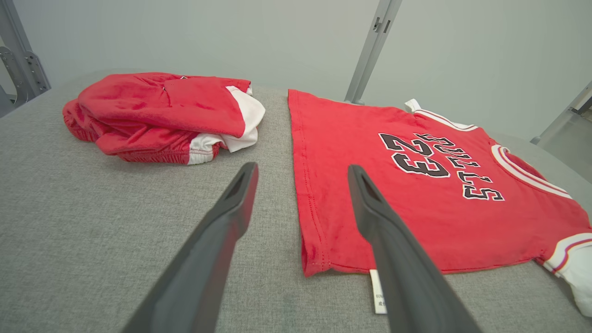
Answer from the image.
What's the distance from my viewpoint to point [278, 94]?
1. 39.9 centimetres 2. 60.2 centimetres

1

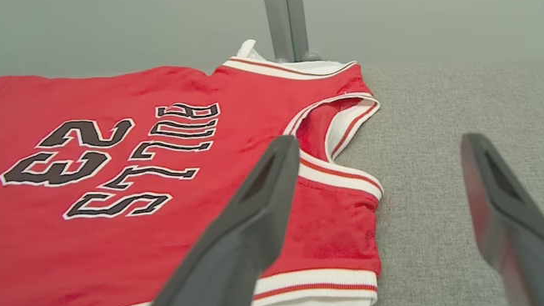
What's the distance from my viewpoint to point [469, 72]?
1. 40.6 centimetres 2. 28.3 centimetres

1

